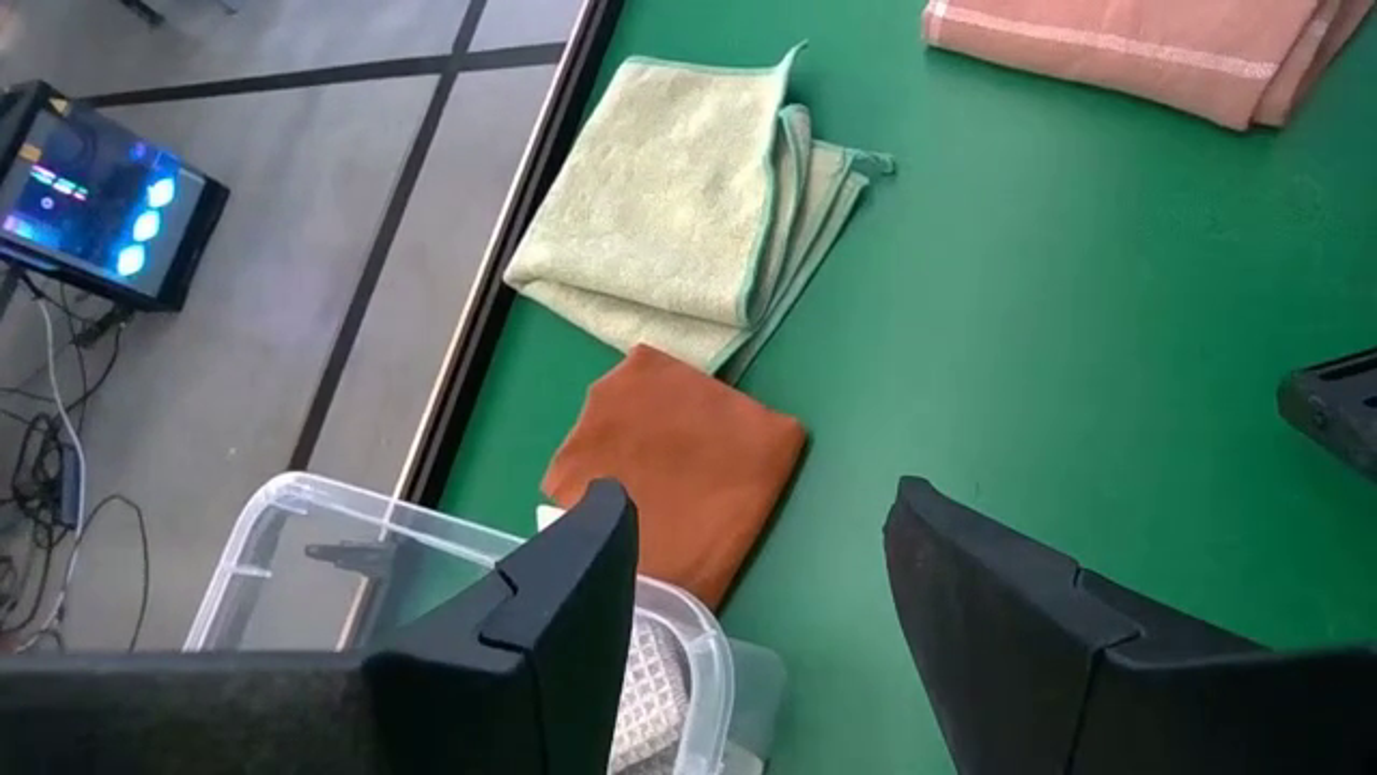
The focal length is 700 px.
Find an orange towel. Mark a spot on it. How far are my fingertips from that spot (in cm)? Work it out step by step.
Where the fingertips would meet: pixel (760, 517), depth ≈ 11.0 cm
Orange towel: pixel (678, 461), depth ≈ 38.5 cm
Ahead = object depth - fingertip depth = 38.5 - 11.0 = 27.5 cm
Right of the fingertips ≈ -1.9 cm
Down from the fingertips ≈ 1.8 cm
Straight-line distance = sqrt(ahead^2 + right^2 + down^2) = sqrt(27.5^2 + (-1.9)^2 + 1.8^2) = 27.6 cm
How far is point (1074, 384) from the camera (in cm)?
35.0
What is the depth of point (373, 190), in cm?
222.1
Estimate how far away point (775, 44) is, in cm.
50.4
